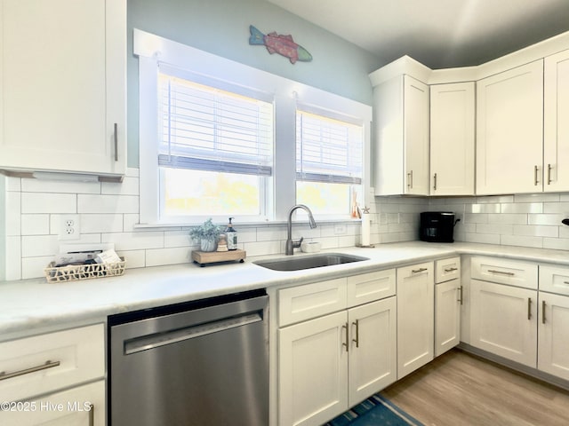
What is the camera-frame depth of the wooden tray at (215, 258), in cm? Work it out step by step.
Edges: (191, 258), (246, 257)
Physical span across the line of sight ≈ 31.7 cm
Span in pixels = √((246 − 191)² + (258 − 257)²) = 55 px
Focal length ≈ 270 px
Distance = focal length × physical span / span in pixels = 270 × 31.7 / 55 = 155.6 cm
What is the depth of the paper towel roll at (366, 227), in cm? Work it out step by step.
Edges: (366, 212), (365, 246)
Physical span across the line of sight ≈ 30.2 cm
Span in pixels = √((366 − 365)² + (246 − 212)²) = 34 px
Distance = focal length × physical span / span in pixels = 270 × 30.2 / 34 = 239.8 cm
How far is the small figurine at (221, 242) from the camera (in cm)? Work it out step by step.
Edges: (221, 233), (221, 251)
Physical span across the line of sight ≈ 10.6 cm
Span in pixels = 251 − 233 = 18 px
Distance = focal length × physical span / span in pixels = 270 × 10.6 / 18 = 159.0 cm
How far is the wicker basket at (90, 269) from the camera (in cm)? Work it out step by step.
Edges: (44, 272), (125, 267)
Physical span across the line of sight ≈ 36.8 cm
Span in pixels = √((125 − 44)² + (272 − 267)²) = 81 px
Distance = focal length × physical span / span in pixels = 270 × 36.8 / 81 = 122.7 cm
